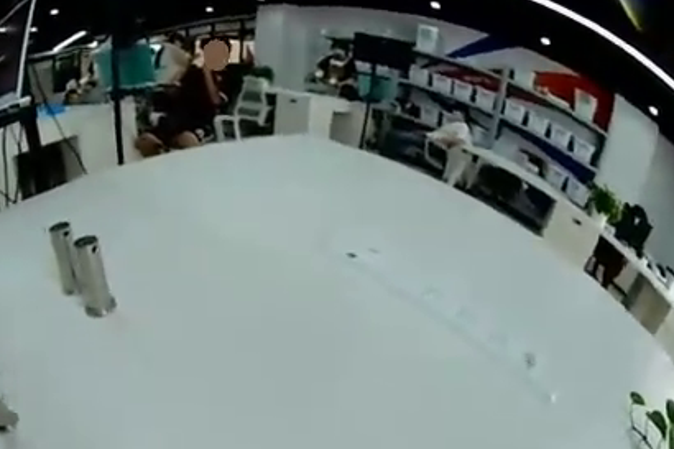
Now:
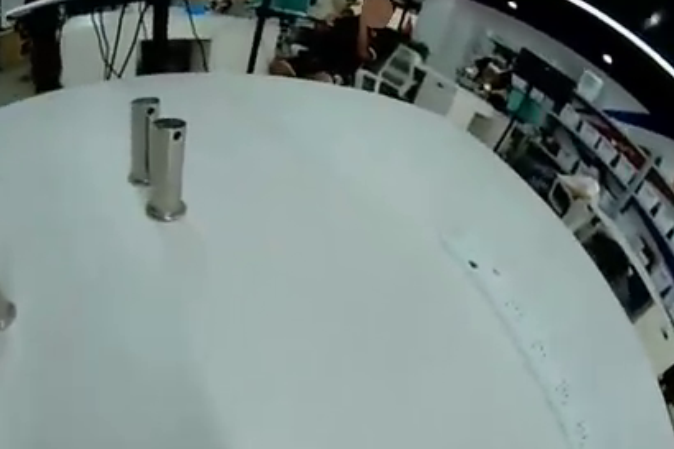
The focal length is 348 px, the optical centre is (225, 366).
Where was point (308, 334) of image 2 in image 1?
[236, 359]
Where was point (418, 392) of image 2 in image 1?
[336, 367]
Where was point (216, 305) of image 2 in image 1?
[163, 363]
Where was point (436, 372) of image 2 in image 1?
[346, 347]
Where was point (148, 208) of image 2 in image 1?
[87, 308]
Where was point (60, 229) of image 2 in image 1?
[25, 346]
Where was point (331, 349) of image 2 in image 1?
[257, 363]
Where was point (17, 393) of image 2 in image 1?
out of view
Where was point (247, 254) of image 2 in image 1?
[173, 319]
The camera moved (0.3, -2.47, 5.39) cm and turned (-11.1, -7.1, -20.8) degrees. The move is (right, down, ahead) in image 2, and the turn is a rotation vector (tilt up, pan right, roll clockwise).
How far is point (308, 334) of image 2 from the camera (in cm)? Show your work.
In image 1: (236, 359)
Lens distortion: small
Corrected for the turn = (236, 359) rotated by (11.1, 7.1, 20.8) degrees = (294, 304)
Disparity in y = 304 - 334 = -30 px
Pixels from centre = 304 - 366 = -62 px
Depth = (focal length * move down - pixels from centre * move ahead) / disparity = (348 * (-2.47) - (-62) * 5.39) / (-30) = (-859.56 - (-334.18)) / (-30) = -525.38 / (-30) = 17.5 cm
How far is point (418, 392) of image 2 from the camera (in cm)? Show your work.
In image 1: (336, 367)
Lens distortion: too large to triangulate
Depth: about 17.0 cm
